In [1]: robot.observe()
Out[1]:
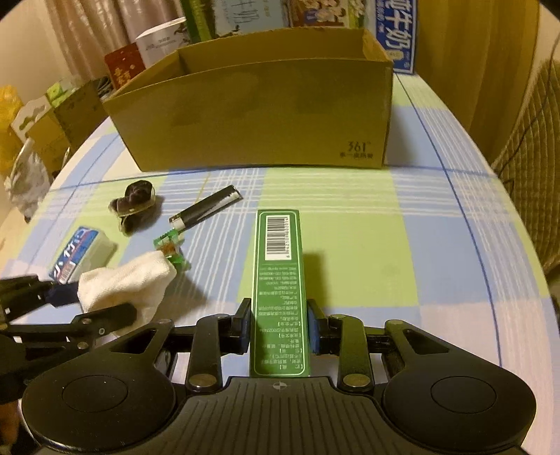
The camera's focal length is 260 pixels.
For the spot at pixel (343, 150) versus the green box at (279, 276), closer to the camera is the green box at (279, 276).
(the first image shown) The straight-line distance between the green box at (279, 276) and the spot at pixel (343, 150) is 18.9 cm.
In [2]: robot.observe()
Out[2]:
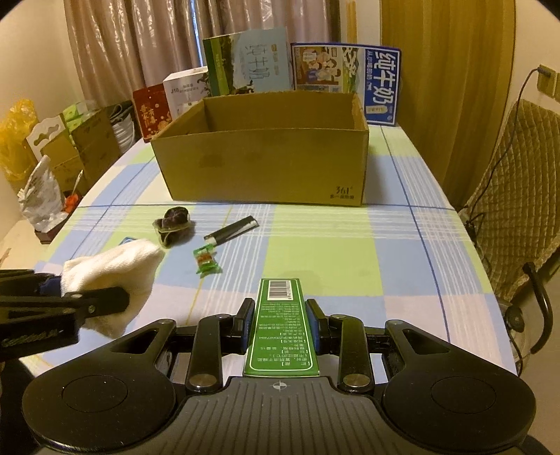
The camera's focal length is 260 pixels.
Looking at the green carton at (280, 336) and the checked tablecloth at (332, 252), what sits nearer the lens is the green carton.
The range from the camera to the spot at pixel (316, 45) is 51.0 cm.
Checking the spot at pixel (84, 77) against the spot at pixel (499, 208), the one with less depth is the spot at pixel (499, 208).
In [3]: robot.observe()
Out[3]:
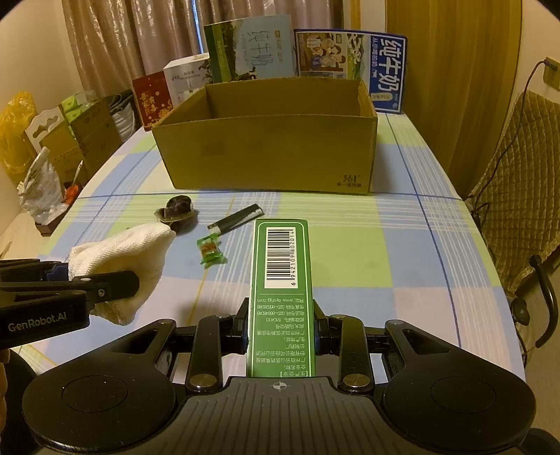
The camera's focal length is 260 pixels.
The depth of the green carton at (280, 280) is 11.4 cm.
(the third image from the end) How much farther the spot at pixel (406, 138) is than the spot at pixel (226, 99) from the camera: 7.7 cm.
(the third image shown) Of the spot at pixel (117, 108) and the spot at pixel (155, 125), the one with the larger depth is the spot at pixel (117, 108).
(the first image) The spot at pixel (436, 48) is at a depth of 44.7 cm.
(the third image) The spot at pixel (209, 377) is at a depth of 5.9 cm.
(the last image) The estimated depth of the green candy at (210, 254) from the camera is 32.2 cm.
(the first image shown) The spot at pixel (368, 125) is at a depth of 23.4 cm.
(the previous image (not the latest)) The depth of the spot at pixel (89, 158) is 102.0 cm.
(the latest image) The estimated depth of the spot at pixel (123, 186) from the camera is 48.3 cm.
